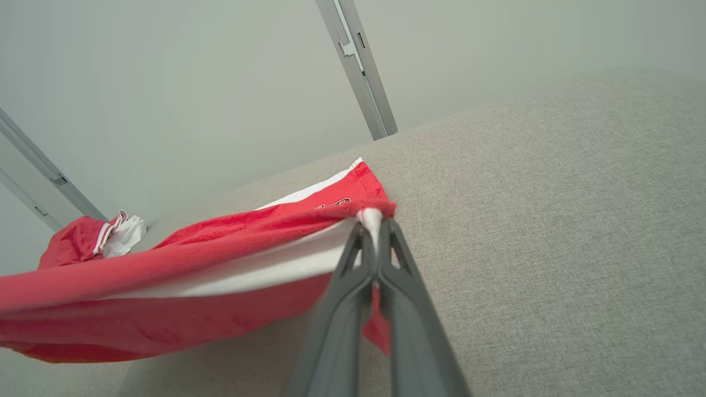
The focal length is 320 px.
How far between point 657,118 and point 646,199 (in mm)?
136

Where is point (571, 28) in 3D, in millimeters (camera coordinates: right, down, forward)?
(495, -386, 693)

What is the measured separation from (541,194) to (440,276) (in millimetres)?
122

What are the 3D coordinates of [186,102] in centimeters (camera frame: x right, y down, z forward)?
(-44.4, -25.8, 86.9)

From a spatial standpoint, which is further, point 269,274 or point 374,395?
point 374,395

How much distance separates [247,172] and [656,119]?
36.07 inches

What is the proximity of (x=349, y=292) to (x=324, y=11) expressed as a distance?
31.31 inches

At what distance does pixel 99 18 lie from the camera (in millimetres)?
769

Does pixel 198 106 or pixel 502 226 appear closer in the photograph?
pixel 502 226

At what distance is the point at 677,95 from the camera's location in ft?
1.078

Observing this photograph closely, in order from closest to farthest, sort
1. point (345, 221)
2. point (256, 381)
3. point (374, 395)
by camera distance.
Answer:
point (345, 221) < point (374, 395) < point (256, 381)

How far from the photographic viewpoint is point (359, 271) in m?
0.081

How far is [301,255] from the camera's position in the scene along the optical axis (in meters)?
0.115

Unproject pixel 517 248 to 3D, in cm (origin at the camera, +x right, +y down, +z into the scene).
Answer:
(13.1, 4.0, 24.6)

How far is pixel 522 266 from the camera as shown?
0.763 feet

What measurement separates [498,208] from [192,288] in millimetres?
253

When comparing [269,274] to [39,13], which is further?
[39,13]

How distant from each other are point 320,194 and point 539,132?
27.8 centimetres

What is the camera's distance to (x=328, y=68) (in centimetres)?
79.3

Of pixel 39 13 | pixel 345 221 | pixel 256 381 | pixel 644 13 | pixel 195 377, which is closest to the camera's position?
pixel 345 221

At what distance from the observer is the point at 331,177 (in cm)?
46.8

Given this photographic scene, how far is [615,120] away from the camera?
0.327 m

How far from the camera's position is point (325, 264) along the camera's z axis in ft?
0.369
